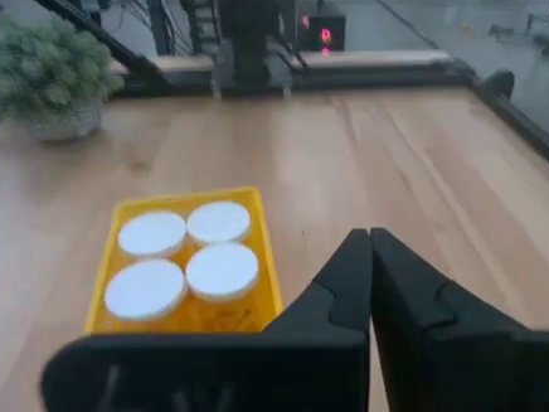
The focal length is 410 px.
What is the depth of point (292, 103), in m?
0.614
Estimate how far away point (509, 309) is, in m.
0.318
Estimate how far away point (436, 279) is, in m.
0.075
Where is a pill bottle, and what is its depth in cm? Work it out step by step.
Pixel: (222, 272)
Edge pixels: (191, 289), (254, 286)
Size in pixels = √((254 - 191)² + (289 - 286)²) = 63 px
Real size ≈ 3.7 cm
Distance = focal length × real size / size in pixels = 410 × 3.7 / 63 = 24.1 cm
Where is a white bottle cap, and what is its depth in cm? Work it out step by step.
Pixel: (219, 222)
Edge pixels: (187, 226), (249, 219)
Size in pixels = √((249 - 187)² + (226 - 219)²) = 62 px
Real size ≈ 4.4 cm
Distance = focal length × real size / size in pixels = 410 × 4.4 / 62 = 29.1 cm
